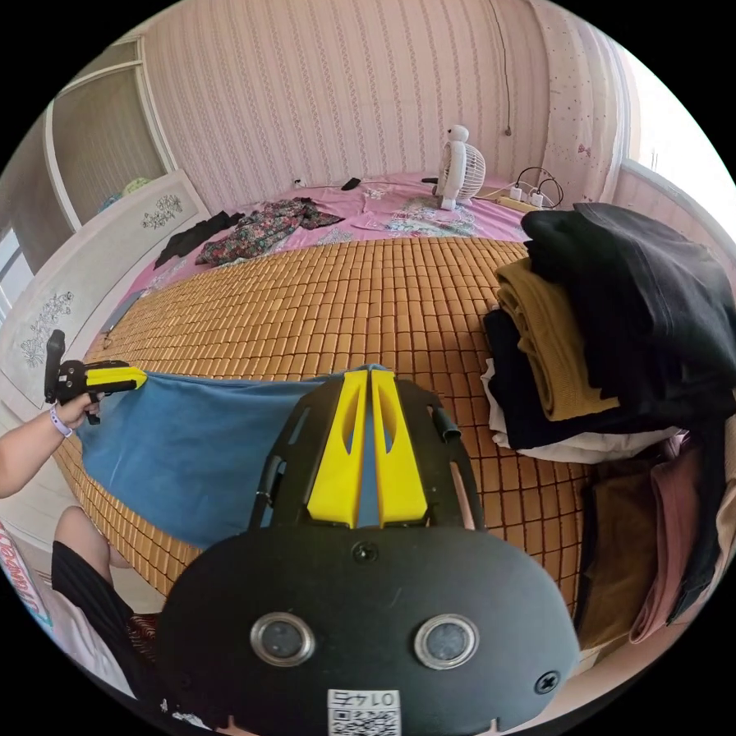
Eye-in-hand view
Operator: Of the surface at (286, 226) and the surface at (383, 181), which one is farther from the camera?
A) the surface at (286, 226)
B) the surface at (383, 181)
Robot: B
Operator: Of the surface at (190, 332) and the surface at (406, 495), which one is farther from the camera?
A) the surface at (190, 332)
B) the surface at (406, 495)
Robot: A
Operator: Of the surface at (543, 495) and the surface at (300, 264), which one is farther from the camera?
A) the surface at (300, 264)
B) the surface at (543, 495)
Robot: A
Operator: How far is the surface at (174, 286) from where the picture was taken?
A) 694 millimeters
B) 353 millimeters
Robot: A
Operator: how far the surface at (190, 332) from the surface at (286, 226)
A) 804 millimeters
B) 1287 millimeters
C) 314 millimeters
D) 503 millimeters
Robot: D
